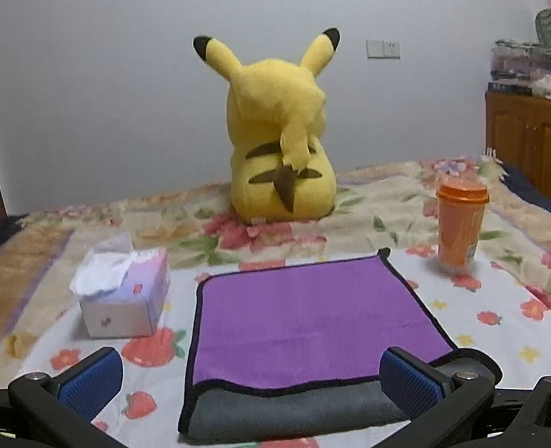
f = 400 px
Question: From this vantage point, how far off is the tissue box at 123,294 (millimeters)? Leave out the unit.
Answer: 457

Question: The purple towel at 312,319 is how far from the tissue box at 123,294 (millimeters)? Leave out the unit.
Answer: 235

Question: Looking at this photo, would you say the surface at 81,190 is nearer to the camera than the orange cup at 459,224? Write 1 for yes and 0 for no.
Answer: 0

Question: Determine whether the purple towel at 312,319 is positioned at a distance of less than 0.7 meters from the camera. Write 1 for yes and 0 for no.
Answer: 1

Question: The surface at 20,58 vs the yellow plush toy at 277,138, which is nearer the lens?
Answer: yellow plush toy at 277,138

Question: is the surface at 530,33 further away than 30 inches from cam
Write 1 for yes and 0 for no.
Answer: 1

